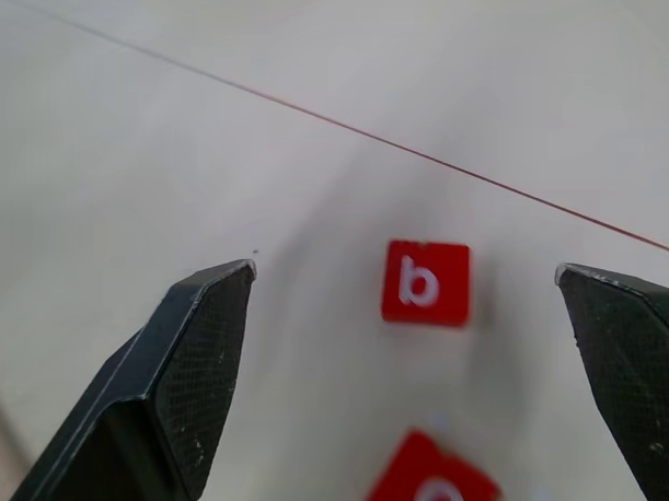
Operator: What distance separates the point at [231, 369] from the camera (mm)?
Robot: Roughly 83 mm.
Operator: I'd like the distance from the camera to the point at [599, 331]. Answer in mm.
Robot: Roughly 84 mm.
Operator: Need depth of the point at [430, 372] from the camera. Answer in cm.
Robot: Roughly 13.2 cm.
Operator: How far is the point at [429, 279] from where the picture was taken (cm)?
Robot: Roughly 13.9 cm.
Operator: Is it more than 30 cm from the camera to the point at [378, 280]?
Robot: No.
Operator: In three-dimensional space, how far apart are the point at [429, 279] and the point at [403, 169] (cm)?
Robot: Roughly 5.9 cm.
